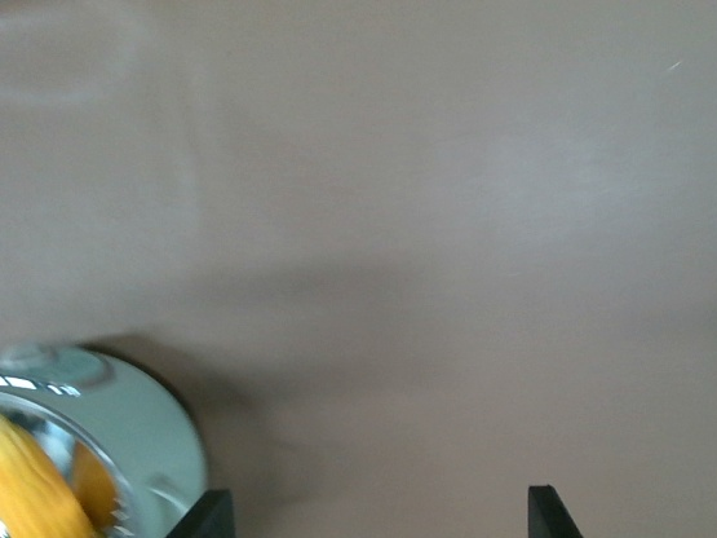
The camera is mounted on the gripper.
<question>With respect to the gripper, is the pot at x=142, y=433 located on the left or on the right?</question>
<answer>left</answer>
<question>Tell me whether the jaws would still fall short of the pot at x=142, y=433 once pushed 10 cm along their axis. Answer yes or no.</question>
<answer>Yes.</answer>
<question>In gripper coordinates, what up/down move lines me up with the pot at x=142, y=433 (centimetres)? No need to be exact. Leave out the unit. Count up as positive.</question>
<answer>-7</answer>
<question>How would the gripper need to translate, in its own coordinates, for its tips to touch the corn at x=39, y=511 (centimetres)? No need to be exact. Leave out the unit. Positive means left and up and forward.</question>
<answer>(30, -13, 23)</answer>
